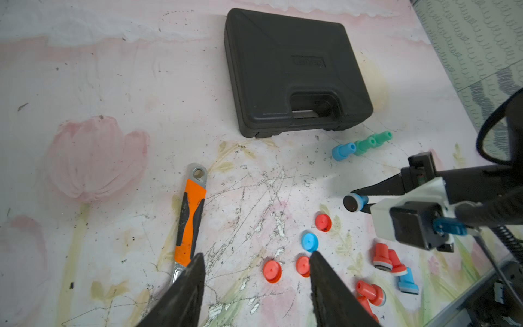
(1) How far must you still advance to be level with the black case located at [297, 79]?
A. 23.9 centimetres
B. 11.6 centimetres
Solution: A. 23.9 centimetres
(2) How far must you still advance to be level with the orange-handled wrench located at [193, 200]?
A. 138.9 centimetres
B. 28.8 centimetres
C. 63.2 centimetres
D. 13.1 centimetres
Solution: D. 13.1 centimetres
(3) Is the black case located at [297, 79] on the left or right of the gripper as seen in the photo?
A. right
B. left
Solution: A. right
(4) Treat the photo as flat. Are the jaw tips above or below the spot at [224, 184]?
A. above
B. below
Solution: B. below
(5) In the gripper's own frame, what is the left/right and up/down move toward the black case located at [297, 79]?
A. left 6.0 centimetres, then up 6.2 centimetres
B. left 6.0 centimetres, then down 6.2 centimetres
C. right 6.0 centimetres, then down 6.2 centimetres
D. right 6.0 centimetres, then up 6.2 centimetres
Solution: D. right 6.0 centimetres, then up 6.2 centimetres
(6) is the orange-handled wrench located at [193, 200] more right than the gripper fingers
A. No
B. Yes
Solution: A. No
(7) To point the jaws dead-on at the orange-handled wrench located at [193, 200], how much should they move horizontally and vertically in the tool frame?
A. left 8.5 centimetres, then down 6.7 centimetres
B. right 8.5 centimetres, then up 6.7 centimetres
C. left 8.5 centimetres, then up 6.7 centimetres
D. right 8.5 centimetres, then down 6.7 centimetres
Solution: A. left 8.5 centimetres, then down 6.7 centimetres
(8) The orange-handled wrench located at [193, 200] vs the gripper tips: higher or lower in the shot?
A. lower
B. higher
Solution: B. higher
